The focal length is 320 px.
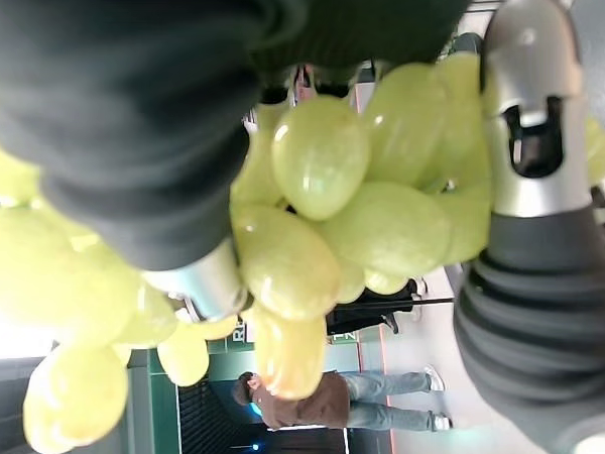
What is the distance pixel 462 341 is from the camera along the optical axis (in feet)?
0.385

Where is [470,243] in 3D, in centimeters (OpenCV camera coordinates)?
(4.8, 0.5, 9.5)

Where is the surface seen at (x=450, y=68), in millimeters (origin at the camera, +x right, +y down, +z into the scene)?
(38, -41, 88)

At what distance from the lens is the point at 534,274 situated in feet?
0.306

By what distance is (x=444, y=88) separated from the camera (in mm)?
86

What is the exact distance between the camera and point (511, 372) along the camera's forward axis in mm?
107

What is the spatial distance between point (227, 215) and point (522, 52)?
7.7cm

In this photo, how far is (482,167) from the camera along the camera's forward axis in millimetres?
95

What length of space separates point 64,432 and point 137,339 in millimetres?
35

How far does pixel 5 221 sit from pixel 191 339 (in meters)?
0.075

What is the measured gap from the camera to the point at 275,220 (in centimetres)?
8.6

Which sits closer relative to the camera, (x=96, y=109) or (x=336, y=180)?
(x=96, y=109)

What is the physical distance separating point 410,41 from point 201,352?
0.435 ft

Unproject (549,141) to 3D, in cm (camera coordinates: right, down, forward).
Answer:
(6.0, -2.1, 8.3)

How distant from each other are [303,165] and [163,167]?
0.036 meters

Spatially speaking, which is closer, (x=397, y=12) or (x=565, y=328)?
(x=397, y=12)

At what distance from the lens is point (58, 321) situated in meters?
0.082

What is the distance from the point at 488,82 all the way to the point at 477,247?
0.146ft

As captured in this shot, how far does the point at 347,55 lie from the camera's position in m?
0.081

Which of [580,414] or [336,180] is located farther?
[580,414]

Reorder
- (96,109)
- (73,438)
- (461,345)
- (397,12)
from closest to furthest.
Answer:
(96,109), (397,12), (73,438), (461,345)

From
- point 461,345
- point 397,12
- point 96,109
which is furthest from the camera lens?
point 461,345

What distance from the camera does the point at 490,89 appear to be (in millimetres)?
84
